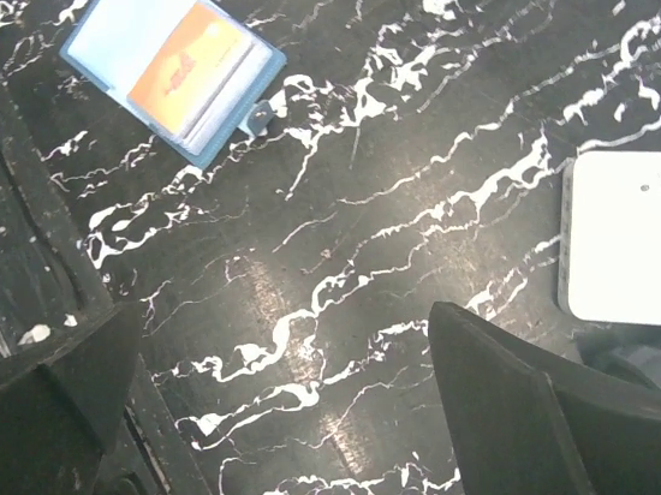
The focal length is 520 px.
| the orange credit card at <202, 51> longest visible dimension (mm) | 87 |
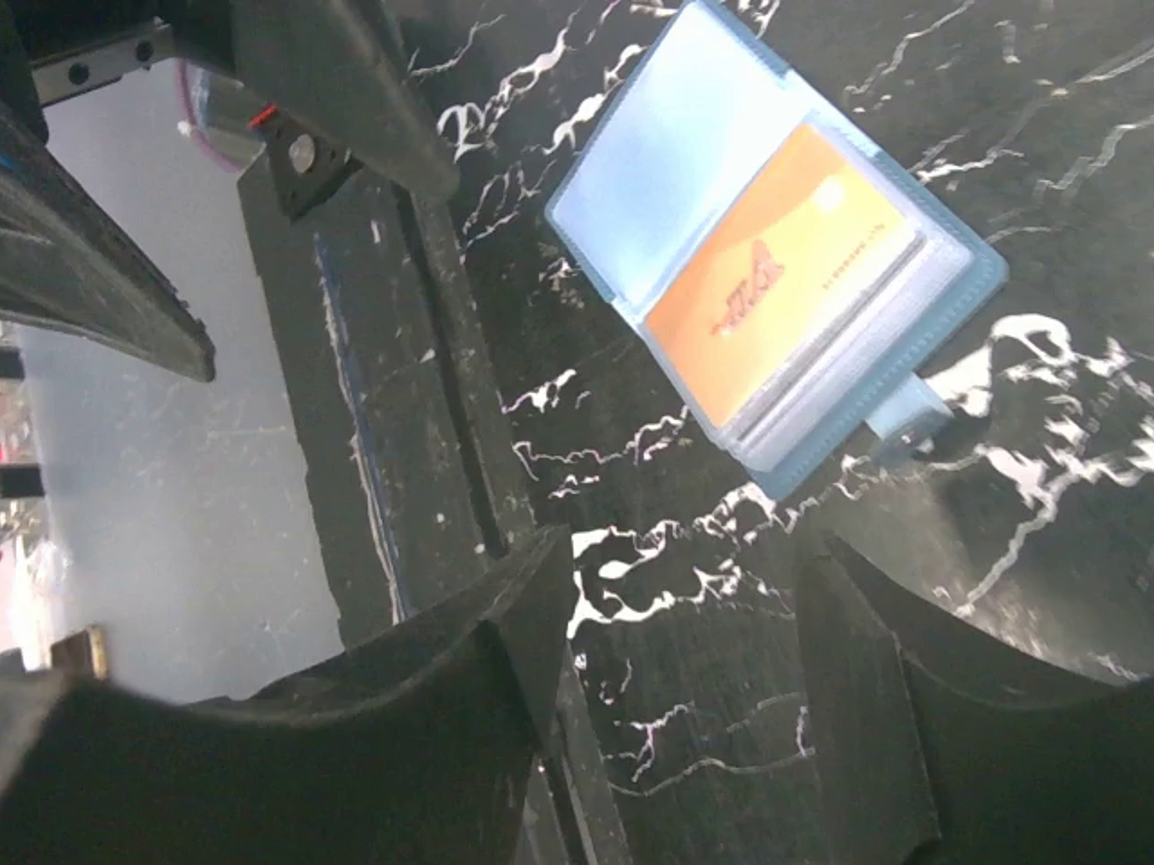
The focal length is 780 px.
| the orange card at <810, 238> longest visible dimension (mm) | 84 |
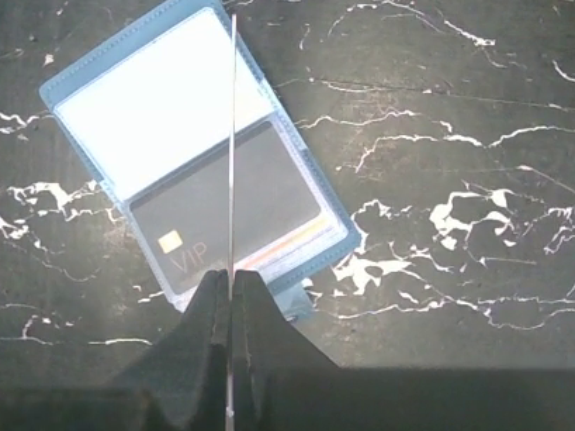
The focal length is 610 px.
| the card holder at <138, 102> longest visible dimension (mm) | 156 |
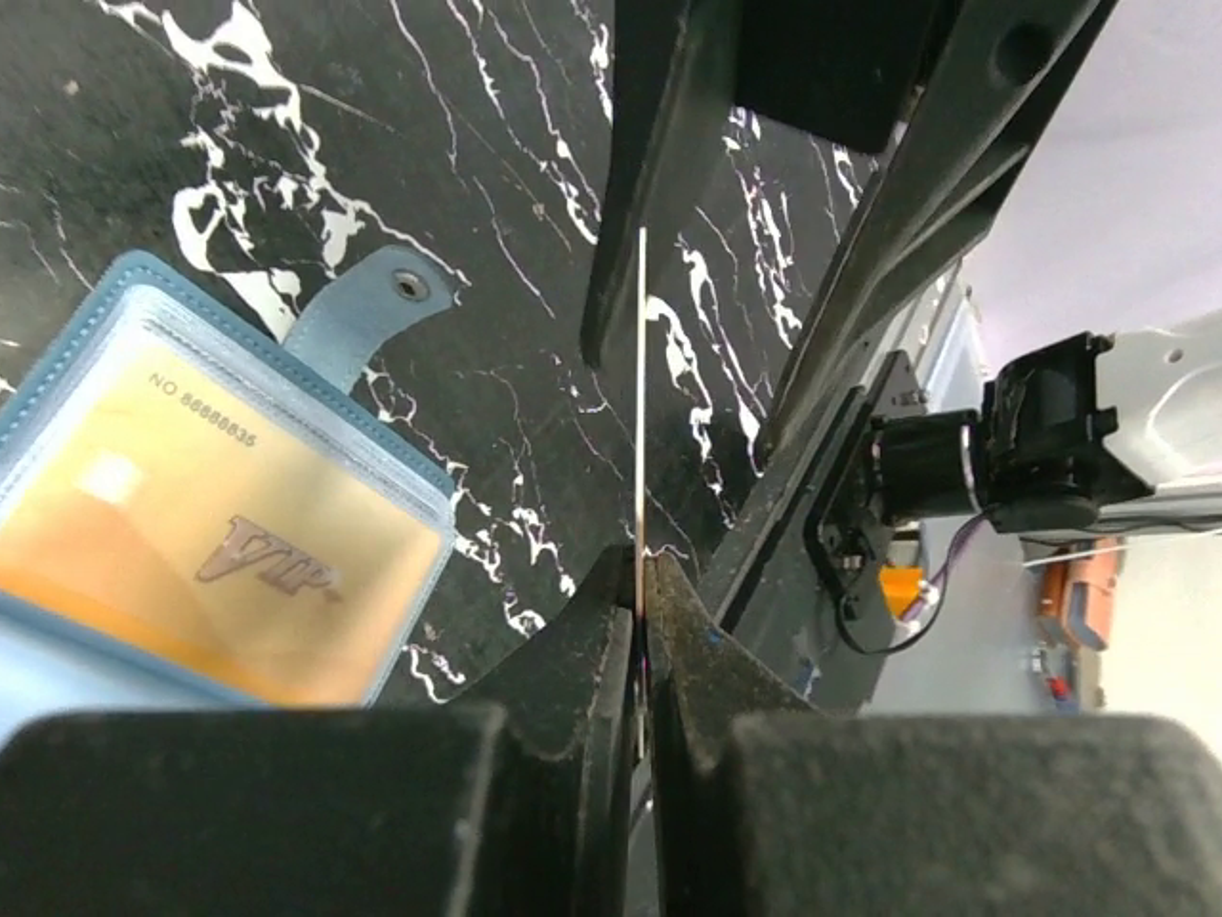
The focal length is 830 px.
| the thin pale credit card at <191, 533> longest visible dimension (mm) | 87 |
